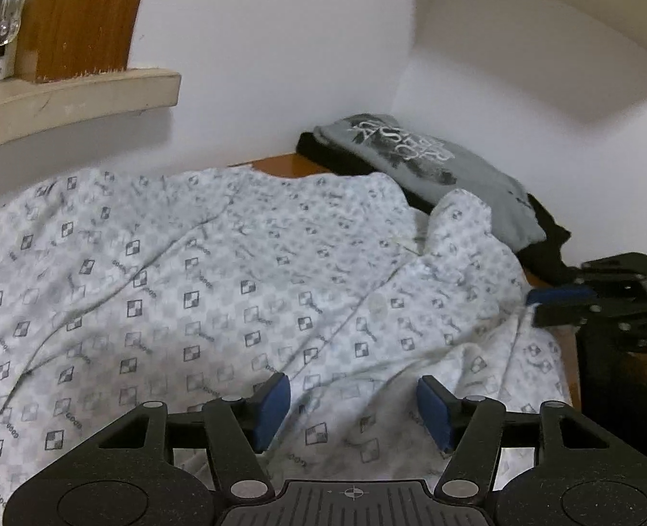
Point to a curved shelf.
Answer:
(642, 23)

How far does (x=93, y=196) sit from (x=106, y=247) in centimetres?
5.5

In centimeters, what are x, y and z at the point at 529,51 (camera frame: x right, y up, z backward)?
(37.5, 41.3, -50.7)

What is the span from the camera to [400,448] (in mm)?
146

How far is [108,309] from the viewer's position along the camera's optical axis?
6.73 inches

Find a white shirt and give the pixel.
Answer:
(250,280)

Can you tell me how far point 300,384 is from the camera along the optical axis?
170 mm

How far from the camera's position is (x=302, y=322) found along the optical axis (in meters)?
0.208

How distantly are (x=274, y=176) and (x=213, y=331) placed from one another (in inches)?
9.37

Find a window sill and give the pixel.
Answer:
(72, 97)

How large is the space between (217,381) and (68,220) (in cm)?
15.4

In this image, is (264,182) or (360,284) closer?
(360,284)

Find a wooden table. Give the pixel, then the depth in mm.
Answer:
[274, 165], 434 mm

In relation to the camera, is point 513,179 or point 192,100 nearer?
point 192,100

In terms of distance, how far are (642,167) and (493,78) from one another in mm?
345

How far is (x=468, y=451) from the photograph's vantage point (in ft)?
0.217

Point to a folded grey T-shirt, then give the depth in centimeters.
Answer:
(423, 160), 48.6 centimeters

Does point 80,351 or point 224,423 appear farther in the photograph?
point 80,351

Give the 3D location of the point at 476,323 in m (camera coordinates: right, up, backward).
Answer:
(0.115, -0.045, -0.252)

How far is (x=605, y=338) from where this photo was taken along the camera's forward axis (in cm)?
19.9

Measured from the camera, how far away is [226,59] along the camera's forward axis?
302 mm

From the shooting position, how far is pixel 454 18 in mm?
552
